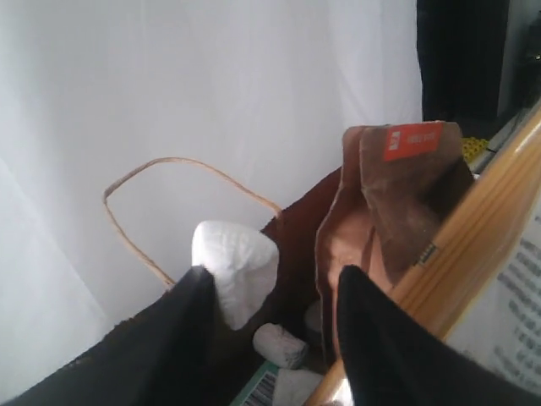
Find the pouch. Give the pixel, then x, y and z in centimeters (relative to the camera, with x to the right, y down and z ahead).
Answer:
[393,203], at (5.6, 0.9, 18.8)

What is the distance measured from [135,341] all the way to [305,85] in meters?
0.595

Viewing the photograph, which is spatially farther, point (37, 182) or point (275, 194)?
point (275, 194)

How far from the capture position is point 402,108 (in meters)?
0.838

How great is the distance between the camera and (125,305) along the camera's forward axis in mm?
510

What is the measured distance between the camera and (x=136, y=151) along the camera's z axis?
465 millimetres

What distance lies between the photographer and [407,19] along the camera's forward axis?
759 millimetres

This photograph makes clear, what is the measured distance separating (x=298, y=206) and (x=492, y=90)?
2228mm

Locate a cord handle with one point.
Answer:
(161, 194)

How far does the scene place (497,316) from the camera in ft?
0.426

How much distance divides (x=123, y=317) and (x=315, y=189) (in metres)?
0.374

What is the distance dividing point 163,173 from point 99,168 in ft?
0.256

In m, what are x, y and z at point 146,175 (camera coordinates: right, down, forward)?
(-0.142, -0.010, 0.483)

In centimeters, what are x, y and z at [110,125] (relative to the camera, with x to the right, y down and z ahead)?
(-16.6, -6.1, 43.7)

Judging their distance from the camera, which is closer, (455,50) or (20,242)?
(20,242)

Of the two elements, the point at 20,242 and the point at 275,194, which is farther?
the point at 275,194

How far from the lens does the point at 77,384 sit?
2.54 inches

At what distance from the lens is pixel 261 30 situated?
552mm

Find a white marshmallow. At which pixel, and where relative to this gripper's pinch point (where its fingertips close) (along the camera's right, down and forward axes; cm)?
(233, 266), offset (-1.1, -1.0, -1.1)

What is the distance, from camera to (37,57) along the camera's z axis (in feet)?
1.227
